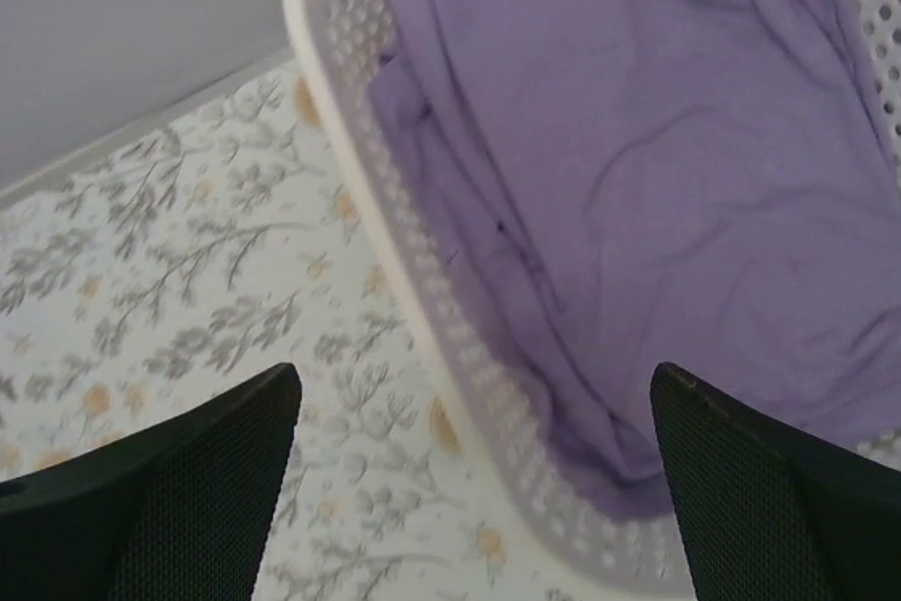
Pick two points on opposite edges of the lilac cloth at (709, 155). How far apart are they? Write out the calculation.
Actual size ≈ 21.0 cm
Edges: (442, 253), (875, 95)
Size in the image = √((875 − 442)² + (253 − 95)²) = 461 px
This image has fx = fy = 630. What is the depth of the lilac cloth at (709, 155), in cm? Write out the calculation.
Depth = focal length × actual size / size in the image = 630 × 21.0 / 461 = 28.7 cm
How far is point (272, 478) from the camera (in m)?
0.130
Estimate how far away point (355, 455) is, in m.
0.352
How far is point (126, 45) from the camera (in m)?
0.342
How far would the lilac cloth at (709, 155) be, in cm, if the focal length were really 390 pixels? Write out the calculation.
Depth = focal length × actual size / size in the image = 390 × 21.0 / 461 = 17.8 cm
